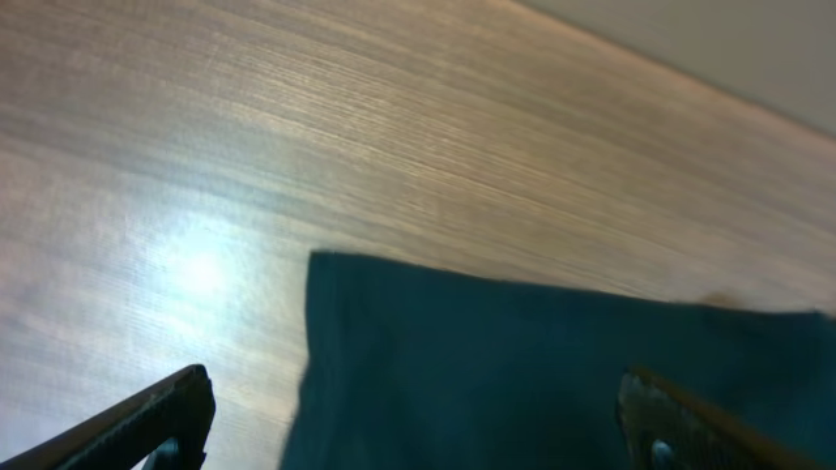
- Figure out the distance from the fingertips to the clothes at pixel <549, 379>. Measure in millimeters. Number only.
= 229
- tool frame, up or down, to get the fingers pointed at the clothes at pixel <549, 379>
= down
